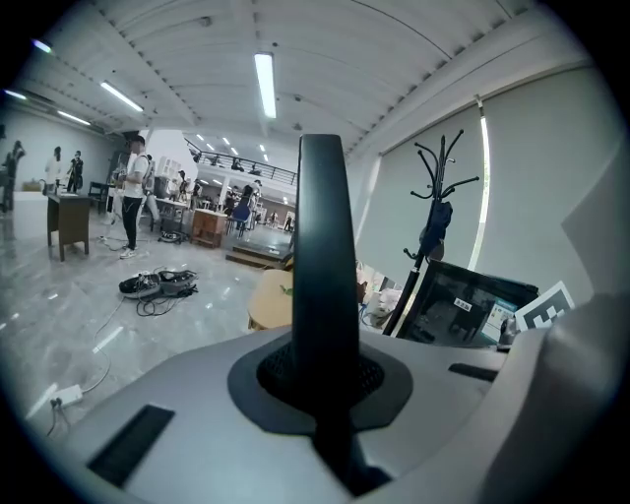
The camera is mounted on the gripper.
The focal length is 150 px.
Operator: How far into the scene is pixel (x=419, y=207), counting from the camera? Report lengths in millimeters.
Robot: 1339 millimeters.
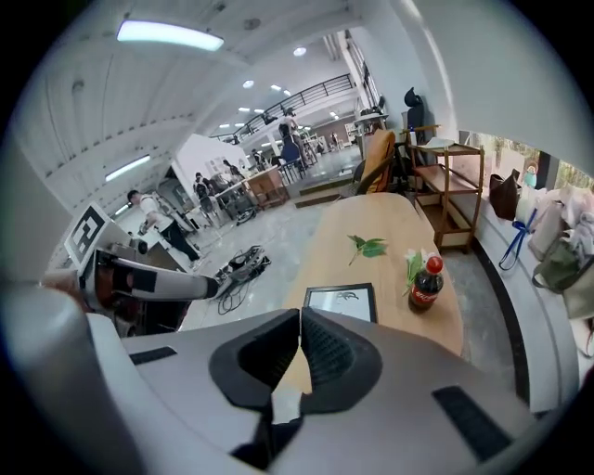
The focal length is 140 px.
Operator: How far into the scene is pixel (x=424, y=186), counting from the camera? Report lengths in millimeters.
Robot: 1300 millimeters.
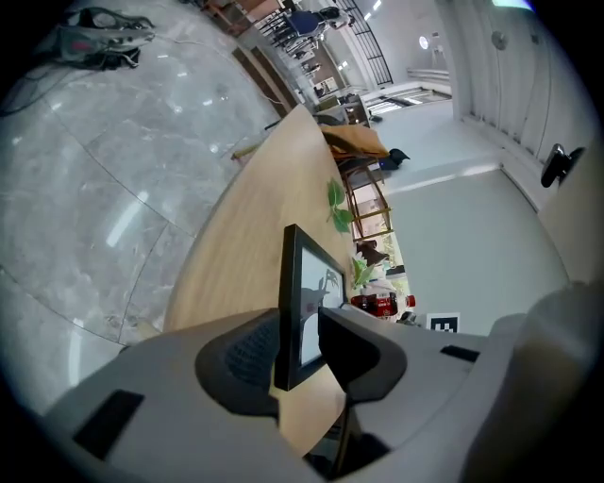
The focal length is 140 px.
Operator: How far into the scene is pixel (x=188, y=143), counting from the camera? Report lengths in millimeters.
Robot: 466 millimeters.
